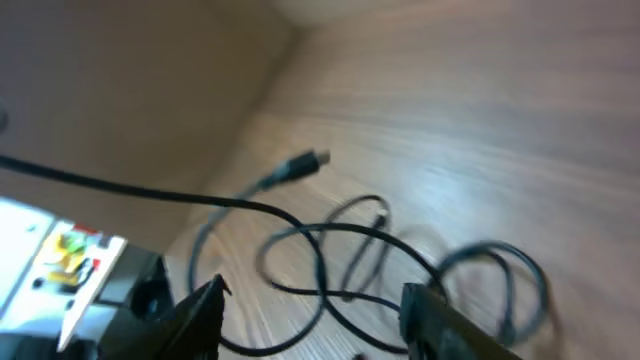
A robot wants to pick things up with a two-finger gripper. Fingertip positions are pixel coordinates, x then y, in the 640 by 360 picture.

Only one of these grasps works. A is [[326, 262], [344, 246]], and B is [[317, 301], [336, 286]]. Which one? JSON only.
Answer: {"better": "B", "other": "finger_hits_object"}

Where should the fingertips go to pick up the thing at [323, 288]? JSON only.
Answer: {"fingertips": [[316, 286], [333, 257]]}

